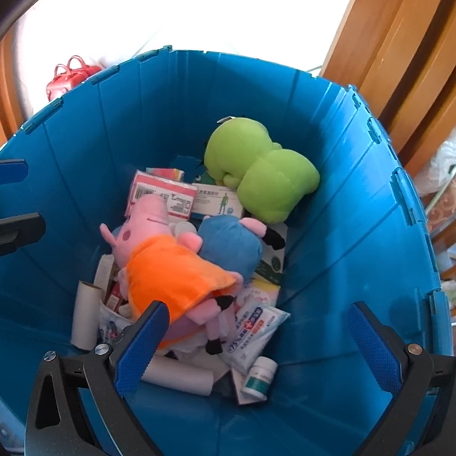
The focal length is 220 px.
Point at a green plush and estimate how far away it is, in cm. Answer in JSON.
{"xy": [259, 168], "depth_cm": 32.1}
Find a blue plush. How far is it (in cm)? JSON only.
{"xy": [231, 245], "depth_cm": 27.6}
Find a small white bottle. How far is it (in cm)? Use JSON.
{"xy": [260, 377], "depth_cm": 24.3}
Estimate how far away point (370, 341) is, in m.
0.077
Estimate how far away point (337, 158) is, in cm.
30.0
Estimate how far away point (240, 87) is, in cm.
37.1
